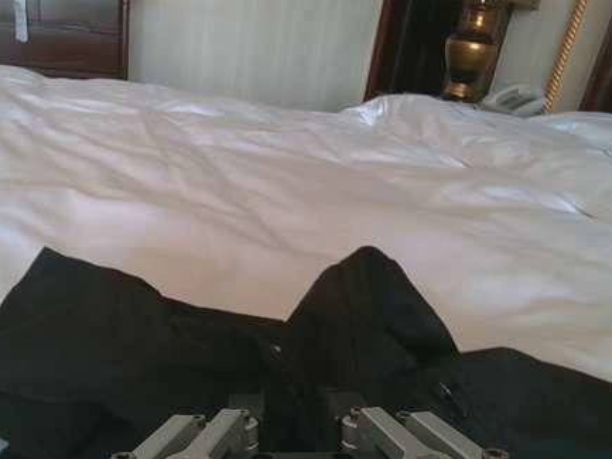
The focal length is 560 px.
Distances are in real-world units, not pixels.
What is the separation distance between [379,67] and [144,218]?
336.6cm

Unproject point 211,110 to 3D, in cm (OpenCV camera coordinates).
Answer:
(-21.9, -27.2, 129.4)

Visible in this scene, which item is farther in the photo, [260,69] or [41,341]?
[260,69]

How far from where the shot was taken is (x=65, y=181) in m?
0.603

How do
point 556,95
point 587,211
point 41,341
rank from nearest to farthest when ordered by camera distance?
point 41,341, point 587,211, point 556,95

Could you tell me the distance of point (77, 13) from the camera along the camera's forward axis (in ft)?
8.536

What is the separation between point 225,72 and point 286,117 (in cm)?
217.5

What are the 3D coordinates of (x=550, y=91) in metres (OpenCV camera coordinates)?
(0.985, -0.556, 2.385)

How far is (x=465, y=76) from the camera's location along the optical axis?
251.9 cm

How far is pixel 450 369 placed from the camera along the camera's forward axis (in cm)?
29.1

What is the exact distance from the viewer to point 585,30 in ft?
7.389

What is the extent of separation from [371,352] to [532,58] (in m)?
2.525

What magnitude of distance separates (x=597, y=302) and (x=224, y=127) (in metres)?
0.718

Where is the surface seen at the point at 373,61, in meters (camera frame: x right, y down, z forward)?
(0.426, -1.068, 3.700)

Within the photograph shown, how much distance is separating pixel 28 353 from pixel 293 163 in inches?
27.36

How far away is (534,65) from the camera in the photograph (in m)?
2.477

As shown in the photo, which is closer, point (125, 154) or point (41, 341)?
point (41, 341)

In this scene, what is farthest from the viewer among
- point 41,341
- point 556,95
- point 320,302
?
point 556,95

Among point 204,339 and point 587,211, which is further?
point 587,211

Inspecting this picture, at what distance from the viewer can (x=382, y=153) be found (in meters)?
1.115

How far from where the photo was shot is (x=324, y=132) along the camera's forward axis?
1.236m

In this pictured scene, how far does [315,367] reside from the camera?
0.839ft

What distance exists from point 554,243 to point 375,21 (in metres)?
3.272
